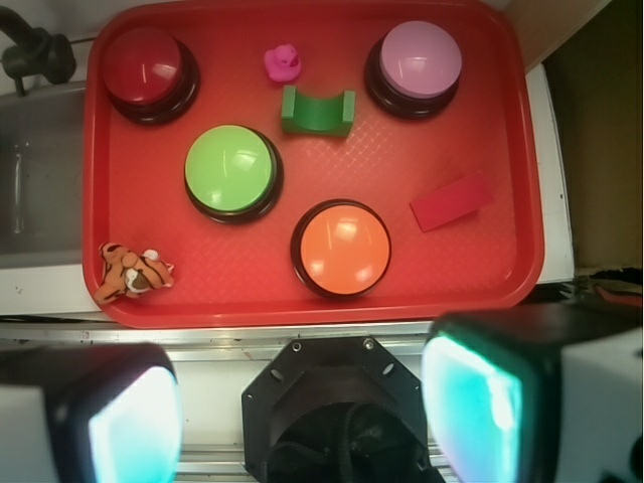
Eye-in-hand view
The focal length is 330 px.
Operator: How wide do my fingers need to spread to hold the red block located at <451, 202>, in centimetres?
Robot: 3.0 centimetres
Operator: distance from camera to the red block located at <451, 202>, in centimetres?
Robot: 29.0 centimetres
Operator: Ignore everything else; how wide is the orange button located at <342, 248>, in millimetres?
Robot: 78 millimetres
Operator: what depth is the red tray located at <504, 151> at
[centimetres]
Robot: 30.1 centimetres
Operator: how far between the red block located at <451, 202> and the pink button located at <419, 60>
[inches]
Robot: 4.8 inches
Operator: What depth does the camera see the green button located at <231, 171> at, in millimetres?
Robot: 261 millimetres
